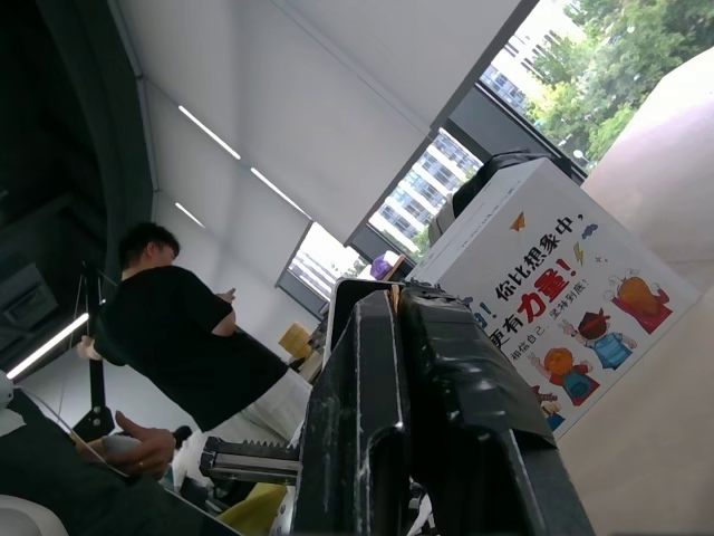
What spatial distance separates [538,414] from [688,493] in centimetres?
24.0

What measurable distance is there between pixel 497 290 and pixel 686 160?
33.1 cm

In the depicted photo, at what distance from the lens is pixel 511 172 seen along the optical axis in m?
0.346

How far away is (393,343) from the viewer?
6.9cm

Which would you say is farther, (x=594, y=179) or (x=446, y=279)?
(x=594, y=179)

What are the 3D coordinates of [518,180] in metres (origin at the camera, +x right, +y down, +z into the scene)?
(0.125, -0.063, 0.308)

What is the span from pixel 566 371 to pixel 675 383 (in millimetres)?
65

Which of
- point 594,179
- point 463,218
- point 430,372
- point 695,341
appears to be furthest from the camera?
point 594,179

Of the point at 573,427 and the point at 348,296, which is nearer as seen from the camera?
the point at 348,296

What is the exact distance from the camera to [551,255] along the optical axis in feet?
0.985

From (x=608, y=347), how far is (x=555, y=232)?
93mm

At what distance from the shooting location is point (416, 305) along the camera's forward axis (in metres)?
0.078

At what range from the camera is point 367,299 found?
0.273ft

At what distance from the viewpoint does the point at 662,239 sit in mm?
391

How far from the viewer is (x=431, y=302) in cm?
8.0

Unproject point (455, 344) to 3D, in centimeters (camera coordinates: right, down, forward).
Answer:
(1.7, 1.2, 6.7)

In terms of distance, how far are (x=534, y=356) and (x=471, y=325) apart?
0.894ft

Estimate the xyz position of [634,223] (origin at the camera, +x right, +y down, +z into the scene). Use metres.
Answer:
(0.310, -0.048, 0.456)

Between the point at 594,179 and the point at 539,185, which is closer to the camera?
the point at 539,185

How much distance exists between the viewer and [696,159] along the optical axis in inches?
17.61

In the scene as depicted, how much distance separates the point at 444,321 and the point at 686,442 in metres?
0.261

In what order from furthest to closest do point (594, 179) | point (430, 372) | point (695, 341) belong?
point (594, 179) > point (695, 341) > point (430, 372)

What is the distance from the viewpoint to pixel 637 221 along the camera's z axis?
0.454 m
